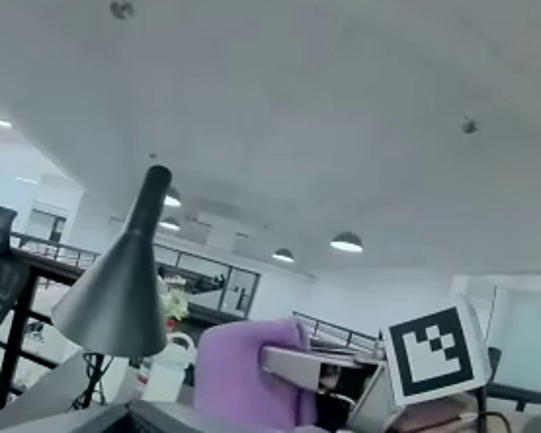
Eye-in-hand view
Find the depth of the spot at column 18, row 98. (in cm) 215.6 cm.
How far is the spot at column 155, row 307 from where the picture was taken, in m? 0.302 m.
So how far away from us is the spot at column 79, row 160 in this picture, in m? 3.815 m.
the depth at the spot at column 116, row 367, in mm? 550 mm.
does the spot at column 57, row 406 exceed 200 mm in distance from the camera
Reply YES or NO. YES.
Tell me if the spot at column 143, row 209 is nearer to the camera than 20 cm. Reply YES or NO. NO.
